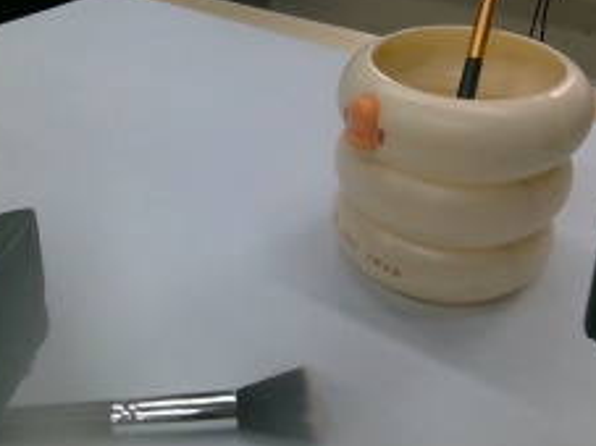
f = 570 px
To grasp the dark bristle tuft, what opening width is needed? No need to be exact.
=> 26 mm
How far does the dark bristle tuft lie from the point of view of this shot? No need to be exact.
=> 203 mm
